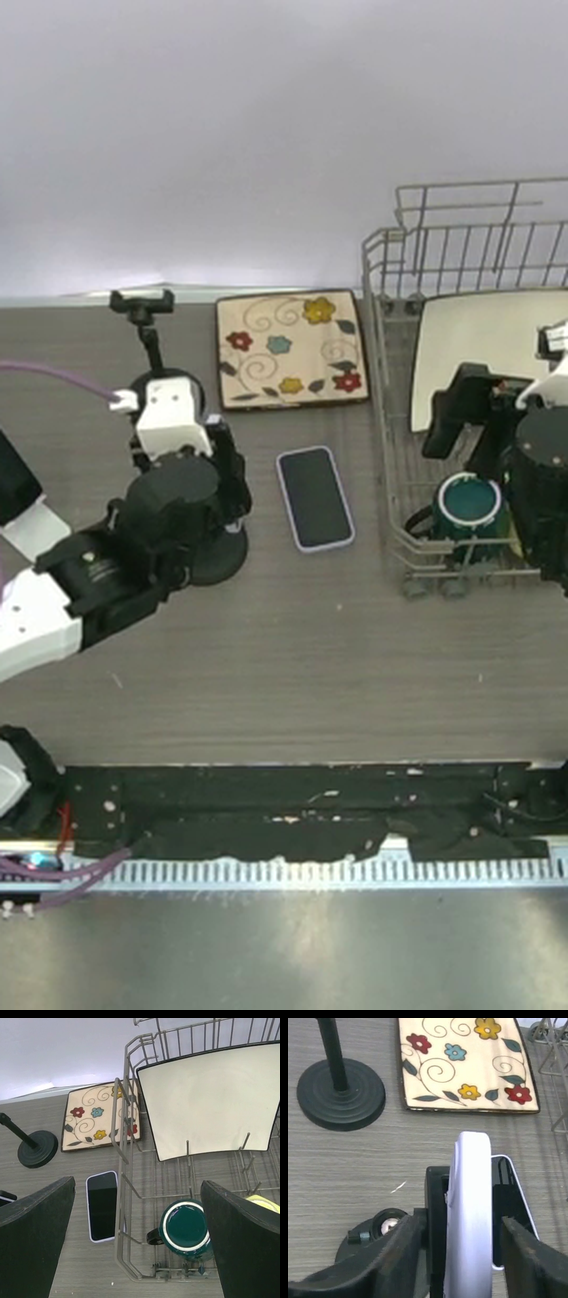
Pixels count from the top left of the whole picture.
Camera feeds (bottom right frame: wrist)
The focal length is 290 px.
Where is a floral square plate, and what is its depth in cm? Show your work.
Pixel: (464, 1058)
Edges: (400, 1062), (529, 1062)
Apparent span = 529 − 400 = 129 px
Actual span ≈ 20.8 cm
Distance = focal length × actual span / apparent span = 290 × 20.8 / 129 = 46.8 cm
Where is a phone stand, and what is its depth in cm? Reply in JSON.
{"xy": [437, 1233], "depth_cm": 15.8}
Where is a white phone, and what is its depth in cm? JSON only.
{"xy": [472, 1225], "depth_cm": 9.9}
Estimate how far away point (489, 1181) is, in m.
0.11
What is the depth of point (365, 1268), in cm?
8.2
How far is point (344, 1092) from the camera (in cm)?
37.6
